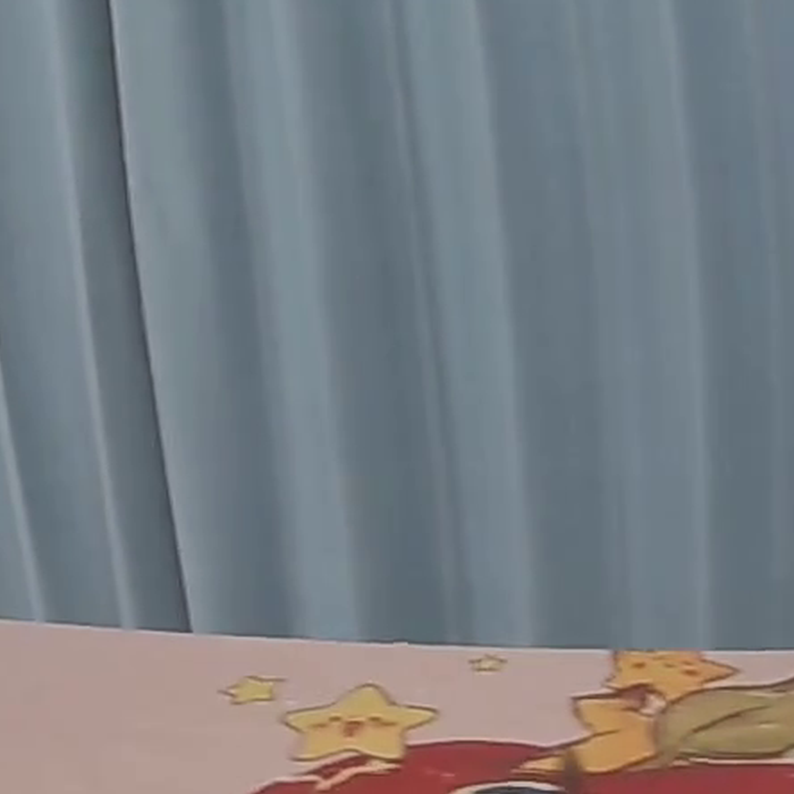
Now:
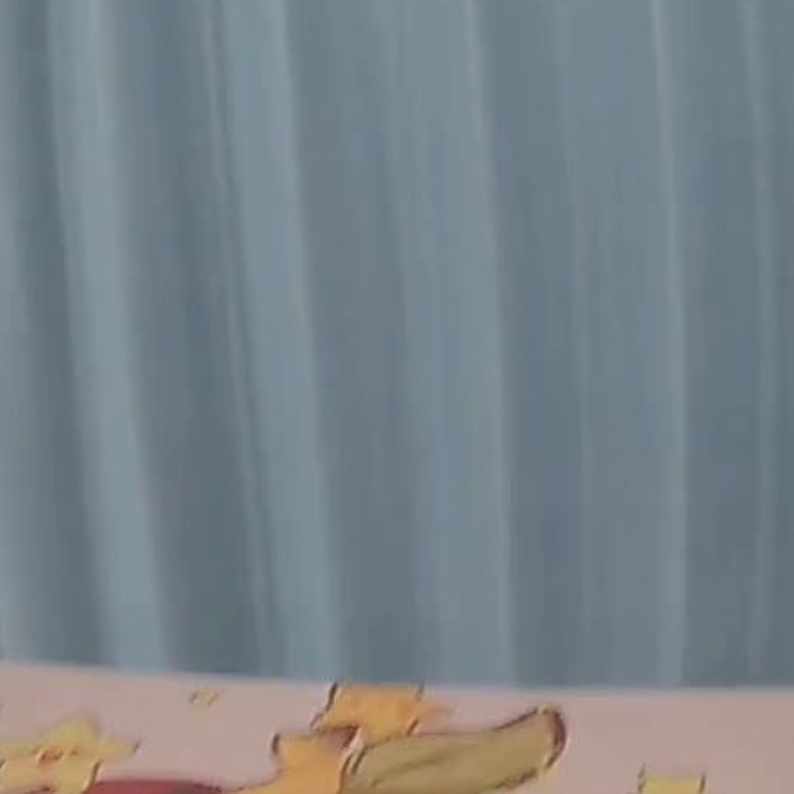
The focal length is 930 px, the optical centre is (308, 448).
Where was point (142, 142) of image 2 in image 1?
[330, 123]
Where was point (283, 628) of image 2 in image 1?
[473, 602]
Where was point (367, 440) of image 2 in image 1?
[565, 413]
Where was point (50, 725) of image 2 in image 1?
[340, 696]
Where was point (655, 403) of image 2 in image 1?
out of view
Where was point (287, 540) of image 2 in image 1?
[483, 514]
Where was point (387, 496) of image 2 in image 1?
[584, 468]
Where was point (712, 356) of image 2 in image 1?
out of view
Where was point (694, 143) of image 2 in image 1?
out of view
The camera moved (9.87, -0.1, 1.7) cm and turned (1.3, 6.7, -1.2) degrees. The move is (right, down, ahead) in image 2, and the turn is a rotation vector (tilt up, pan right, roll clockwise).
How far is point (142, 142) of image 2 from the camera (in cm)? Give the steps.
In image 1: (330, 123)
Lens distortion: too large to triangulate
Estimated depth: about 100.4 cm
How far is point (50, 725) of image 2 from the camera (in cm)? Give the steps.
In image 1: (340, 696)
Lens distortion: too large to triangulate
Estimated depth: about 50.3 cm
